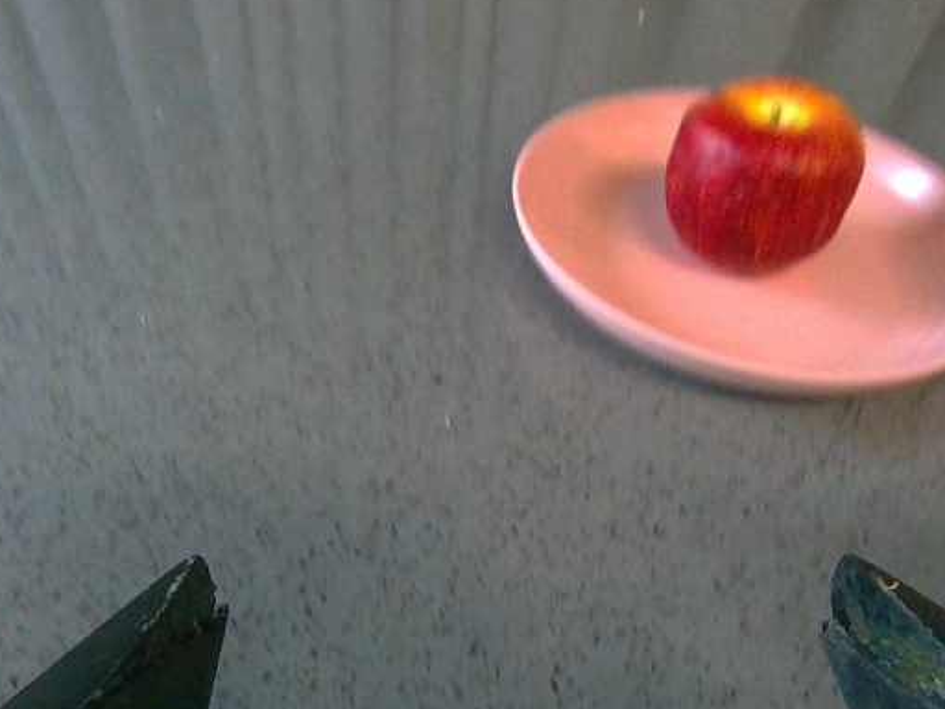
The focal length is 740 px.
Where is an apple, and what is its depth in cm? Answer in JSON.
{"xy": [766, 159], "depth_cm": 25.9}
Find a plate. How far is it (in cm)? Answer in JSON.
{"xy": [910, 288], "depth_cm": 30.2}
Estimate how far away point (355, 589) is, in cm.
21.2
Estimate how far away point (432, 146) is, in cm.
37.5
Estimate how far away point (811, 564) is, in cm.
22.2
